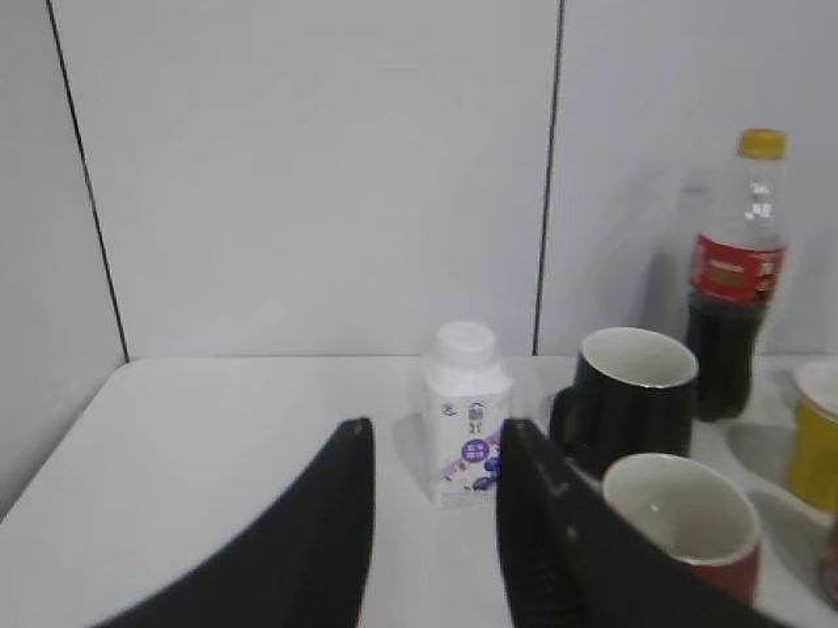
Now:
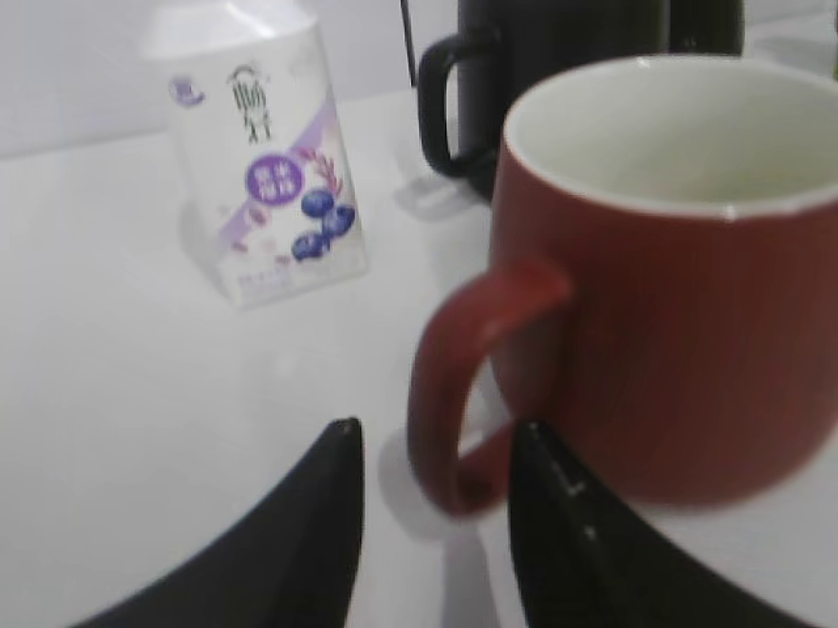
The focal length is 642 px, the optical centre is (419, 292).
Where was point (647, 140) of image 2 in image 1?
[663, 485]
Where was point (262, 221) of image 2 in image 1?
[463, 468]
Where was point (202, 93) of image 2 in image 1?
[455, 411]
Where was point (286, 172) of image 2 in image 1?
[481, 448]
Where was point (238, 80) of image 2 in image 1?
[473, 407]
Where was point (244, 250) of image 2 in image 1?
[450, 480]
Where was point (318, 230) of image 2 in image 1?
[488, 477]
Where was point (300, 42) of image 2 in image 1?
[504, 394]
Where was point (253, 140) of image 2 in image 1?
[471, 432]
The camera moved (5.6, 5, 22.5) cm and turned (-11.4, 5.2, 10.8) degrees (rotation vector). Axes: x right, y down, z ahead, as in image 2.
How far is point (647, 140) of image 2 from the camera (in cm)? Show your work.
In image 1: (663, 485)
Lens distortion: small
Without the rotation = (663, 485) rotated by (11.4, -5.2, -10.8) degrees = (610, 309)
Disparity in y = 309 - 140 = 169 px
Pixels from centre = 309 - 292 = 17 px
Depth = (focal length · move down - pixels from centre · move ahead) / disparity = (642 · 5 - 17 · 22.5) / 169 = (3210 - 382.5) / 169 = 2827.5 / 169 = 16.7 cm
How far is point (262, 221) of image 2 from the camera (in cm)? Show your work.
In image 1: (463, 468)
Lens distortion: small
Without the rotation = (463, 468) rotated by (11.4, -5.2, -10.8) degrees = (424, 331)
Disparity in x = 424 - 262 = 162 px
Pixels from centre = 424 - 419 = 5 px
Depth = (focal length · move right - pixels from centre · move ahead) / disparity = (642 · 5.6 - 5 · 22.5) / 162 = (3595.2 - 112.5) / 162 = 3482.7 / 162 = 21.5 cm
